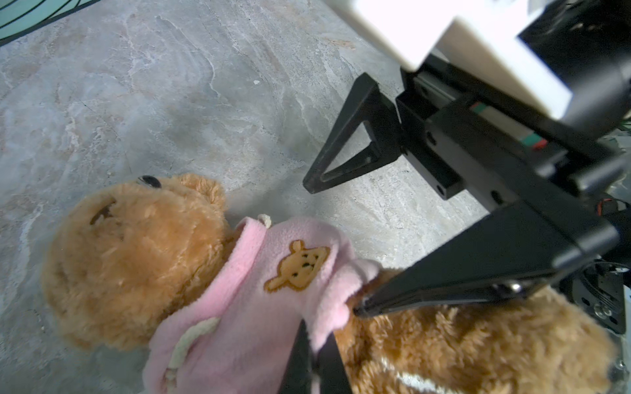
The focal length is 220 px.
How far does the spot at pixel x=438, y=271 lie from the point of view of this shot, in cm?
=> approximately 8.2 cm
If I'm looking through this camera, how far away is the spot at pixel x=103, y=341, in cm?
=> approximately 12.5 cm
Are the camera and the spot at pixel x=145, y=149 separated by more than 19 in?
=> no
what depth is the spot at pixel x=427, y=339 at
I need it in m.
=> approximately 0.093 m
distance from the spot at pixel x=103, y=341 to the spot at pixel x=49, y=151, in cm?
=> approximately 22.3 cm
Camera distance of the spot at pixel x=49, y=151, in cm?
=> approximately 22.9 cm
